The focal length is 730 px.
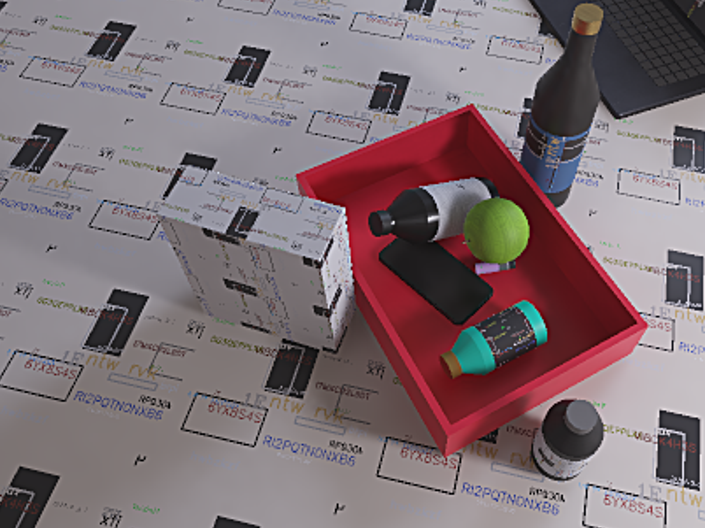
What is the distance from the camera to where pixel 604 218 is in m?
0.948

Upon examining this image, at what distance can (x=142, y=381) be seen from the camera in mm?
870

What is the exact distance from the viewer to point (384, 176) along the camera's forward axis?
99.4 cm

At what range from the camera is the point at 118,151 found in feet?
3.450

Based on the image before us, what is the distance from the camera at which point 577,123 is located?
0.813m

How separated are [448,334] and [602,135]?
0.397m

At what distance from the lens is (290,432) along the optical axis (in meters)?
0.826

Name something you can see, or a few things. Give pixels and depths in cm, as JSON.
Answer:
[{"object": "bottle", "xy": [563, 109], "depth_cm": 79.9}]

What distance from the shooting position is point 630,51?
1.090m

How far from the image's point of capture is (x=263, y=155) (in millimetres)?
1035

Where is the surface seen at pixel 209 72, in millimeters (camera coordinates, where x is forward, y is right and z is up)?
(1125, -216, 292)

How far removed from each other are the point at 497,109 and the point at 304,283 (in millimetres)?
482

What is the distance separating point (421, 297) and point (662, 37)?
606 millimetres

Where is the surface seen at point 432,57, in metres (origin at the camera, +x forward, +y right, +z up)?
(1.121, 0.125, 0.325)
